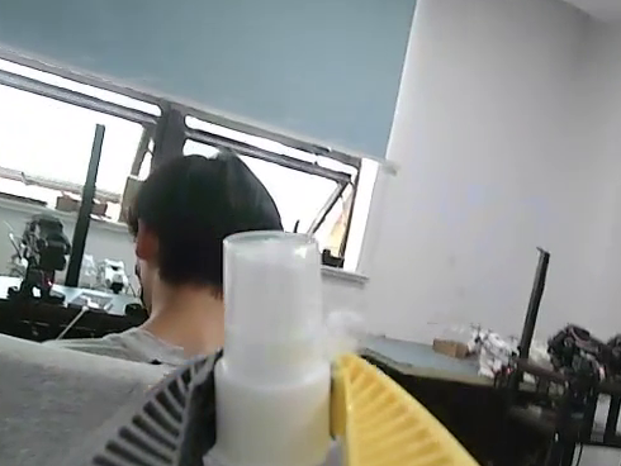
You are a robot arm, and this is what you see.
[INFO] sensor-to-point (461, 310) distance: 2.92 m
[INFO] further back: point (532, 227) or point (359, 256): point (532, 227)
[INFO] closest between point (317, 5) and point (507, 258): point (317, 5)
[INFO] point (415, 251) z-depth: 2.78 m
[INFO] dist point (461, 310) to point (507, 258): 0.38 m
